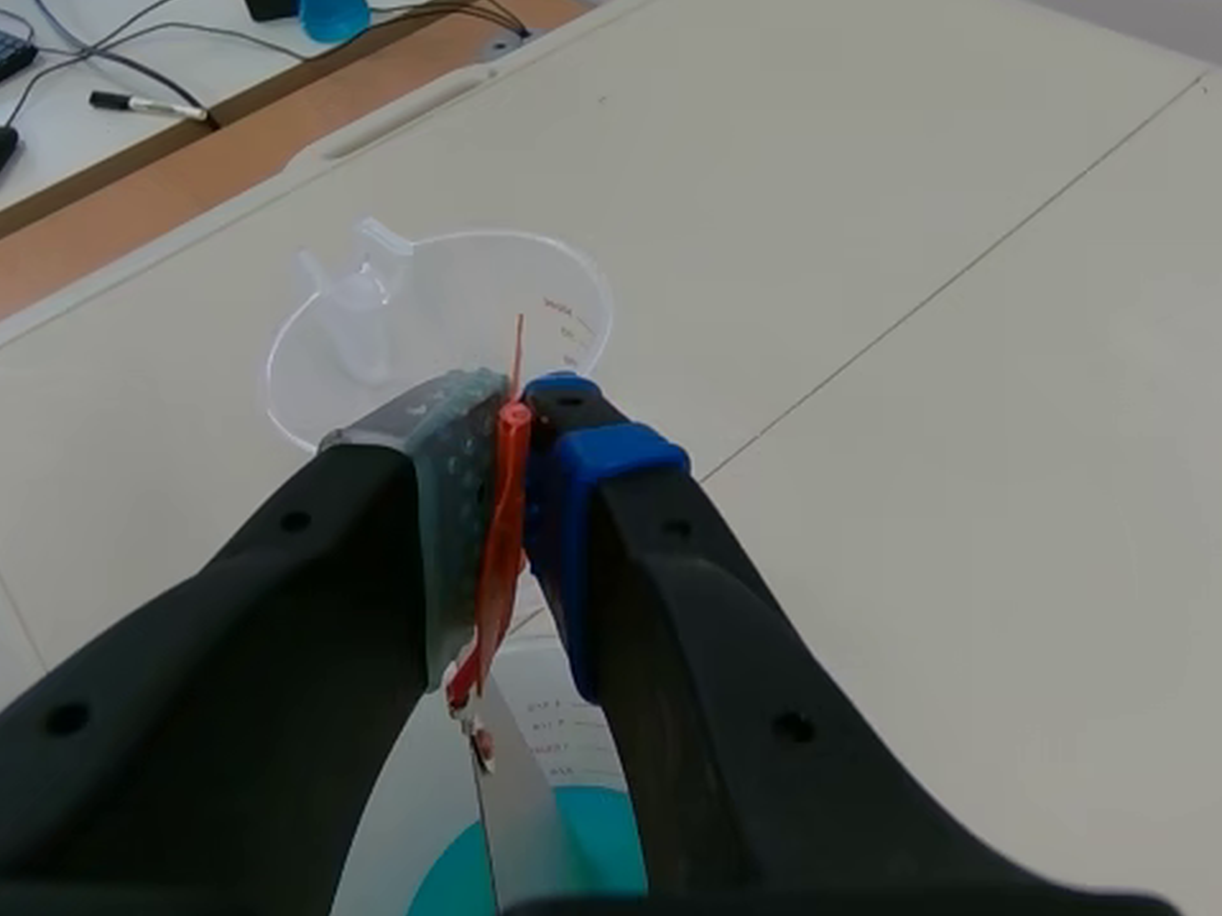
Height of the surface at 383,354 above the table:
61 mm
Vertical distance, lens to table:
271 mm
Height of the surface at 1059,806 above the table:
0 mm
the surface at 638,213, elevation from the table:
0 mm
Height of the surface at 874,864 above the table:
211 mm
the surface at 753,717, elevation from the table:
206 mm
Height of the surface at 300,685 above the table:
196 mm
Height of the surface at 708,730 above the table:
207 mm
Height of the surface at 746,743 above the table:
207 mm
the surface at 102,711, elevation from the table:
212 mm
